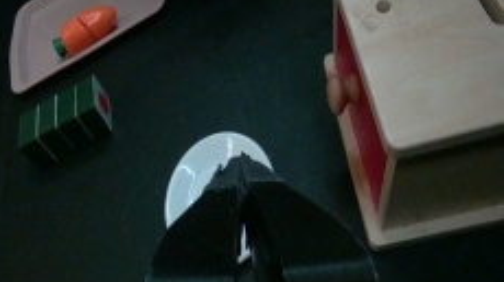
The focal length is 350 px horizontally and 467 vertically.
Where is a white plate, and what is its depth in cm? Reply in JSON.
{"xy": [193, 173], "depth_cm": 32.0}
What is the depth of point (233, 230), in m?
0.090
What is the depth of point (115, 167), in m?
0.355
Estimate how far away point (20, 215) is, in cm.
36.3
